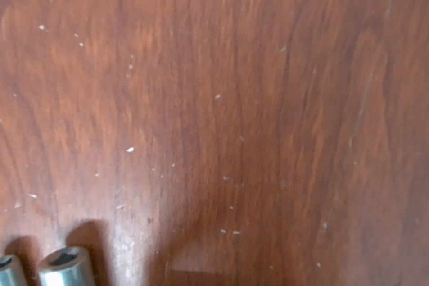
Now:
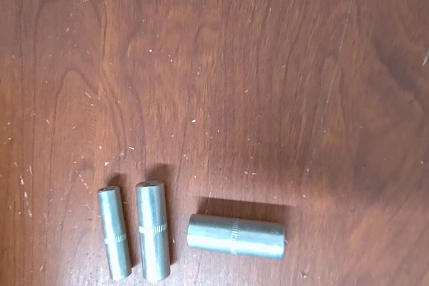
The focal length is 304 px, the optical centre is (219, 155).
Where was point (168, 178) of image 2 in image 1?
[97, 242]
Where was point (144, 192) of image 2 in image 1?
[53, 280]
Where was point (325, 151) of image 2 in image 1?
[355, 194]
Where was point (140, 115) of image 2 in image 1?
[39, 142]
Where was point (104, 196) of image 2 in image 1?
out of view
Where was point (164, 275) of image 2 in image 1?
out of view
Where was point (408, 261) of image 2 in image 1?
out of view
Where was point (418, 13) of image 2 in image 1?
out of view
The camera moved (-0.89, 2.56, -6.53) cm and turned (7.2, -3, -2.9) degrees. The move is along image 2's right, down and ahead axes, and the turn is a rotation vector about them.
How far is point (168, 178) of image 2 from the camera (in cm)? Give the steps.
In image 1: (97, 242)
Lens distortion: small, but non-square pixels can throw off triangulation
Depth by eye ≈ 16.4 cm
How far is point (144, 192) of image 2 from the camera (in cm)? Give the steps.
In image 1: (53, 280)
Lens distortion: small, but non-square pixels can throw off triangulation
Depth by eye ≈ 15.3 cm
